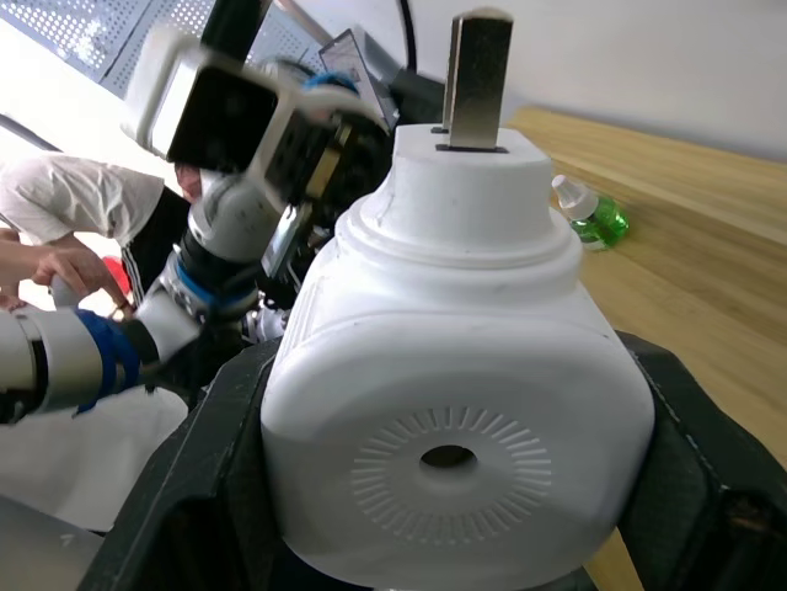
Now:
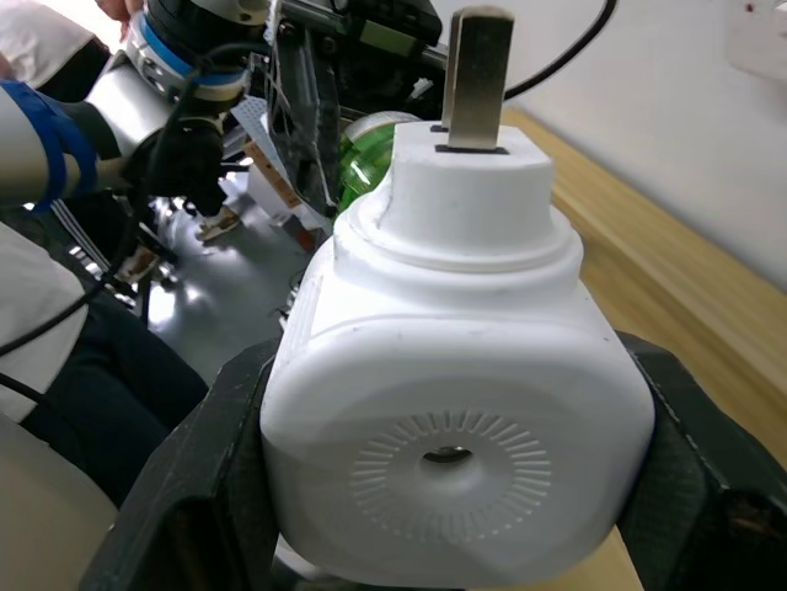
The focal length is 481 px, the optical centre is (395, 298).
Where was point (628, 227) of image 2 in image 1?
[674, 177]
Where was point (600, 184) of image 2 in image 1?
[630, 145]
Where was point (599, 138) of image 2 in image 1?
[612, 102]
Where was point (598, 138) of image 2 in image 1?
[611, 102]
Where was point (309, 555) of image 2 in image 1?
on the gripper
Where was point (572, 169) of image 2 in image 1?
[597, 142]
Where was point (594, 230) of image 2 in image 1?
[639, 194]
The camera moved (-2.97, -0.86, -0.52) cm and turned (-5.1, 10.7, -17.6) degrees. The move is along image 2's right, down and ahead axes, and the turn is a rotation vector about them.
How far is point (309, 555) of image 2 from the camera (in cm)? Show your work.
Same point in image 1: it moves with the camera, so can't triangulate
Depth by eye: about 7.6 cm
